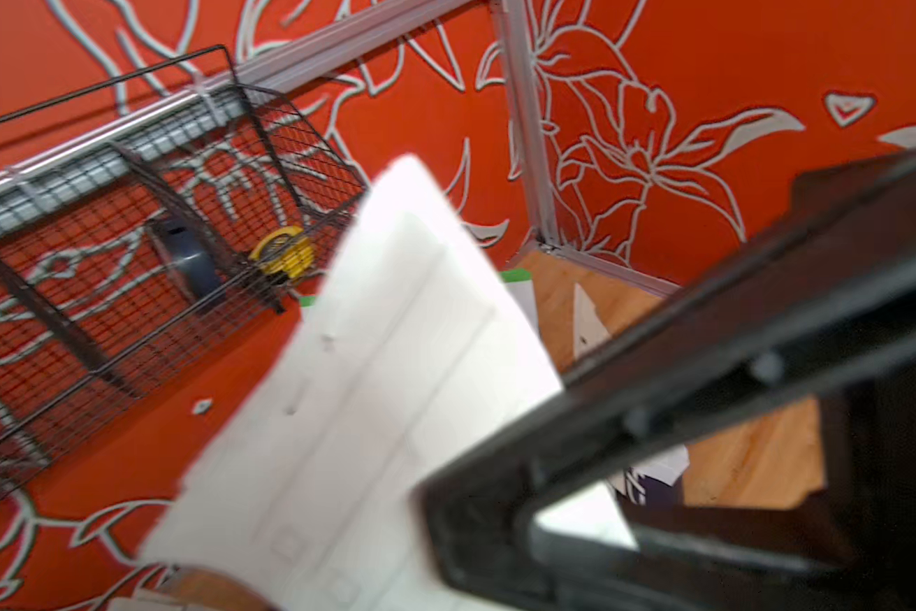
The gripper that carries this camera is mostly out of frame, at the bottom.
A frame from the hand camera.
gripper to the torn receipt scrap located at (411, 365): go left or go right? The torn receipt scrap located at (411, 365) lies to the gripper's left.
